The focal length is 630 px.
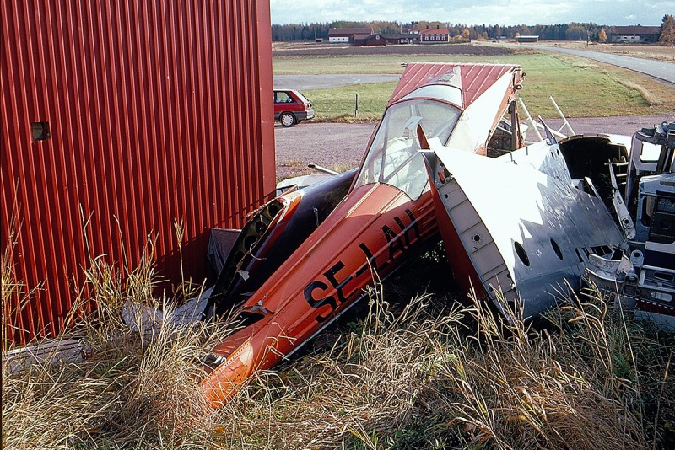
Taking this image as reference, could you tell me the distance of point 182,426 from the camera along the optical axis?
4469 millimetres

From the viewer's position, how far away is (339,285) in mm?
5777

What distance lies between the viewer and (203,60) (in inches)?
283

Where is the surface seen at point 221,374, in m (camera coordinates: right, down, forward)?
(-0.92, 1.18, 4.96)

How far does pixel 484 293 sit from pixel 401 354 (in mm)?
1056

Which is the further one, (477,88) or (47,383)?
(477,88)

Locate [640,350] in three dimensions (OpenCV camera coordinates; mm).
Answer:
(2388, 993, 4949)

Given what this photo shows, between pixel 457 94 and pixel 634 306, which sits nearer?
pixel 634 306

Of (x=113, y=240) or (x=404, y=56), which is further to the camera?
(x=404, y=56)

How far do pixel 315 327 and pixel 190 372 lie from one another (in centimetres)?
126

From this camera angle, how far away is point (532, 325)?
568 centimetres

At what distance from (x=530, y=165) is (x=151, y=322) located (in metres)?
4.32

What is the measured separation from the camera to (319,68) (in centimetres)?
6156

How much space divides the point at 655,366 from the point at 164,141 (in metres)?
5.21

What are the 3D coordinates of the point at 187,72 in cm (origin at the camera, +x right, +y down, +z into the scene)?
(-168, -172, 704)

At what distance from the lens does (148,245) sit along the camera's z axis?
684 cm

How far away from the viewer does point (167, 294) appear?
722 cm

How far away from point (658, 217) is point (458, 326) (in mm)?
2189

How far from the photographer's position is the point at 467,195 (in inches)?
216

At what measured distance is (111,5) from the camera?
626 centimetres

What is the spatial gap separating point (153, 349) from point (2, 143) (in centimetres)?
237

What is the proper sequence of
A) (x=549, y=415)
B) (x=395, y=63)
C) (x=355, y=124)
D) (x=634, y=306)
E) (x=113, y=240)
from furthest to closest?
(x=395, y=63) > (x=355, y=124) > (x=113, y=240) > (x=634, y=306) > (x=549, y=415)

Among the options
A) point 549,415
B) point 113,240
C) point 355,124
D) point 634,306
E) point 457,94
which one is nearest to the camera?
point 549,415
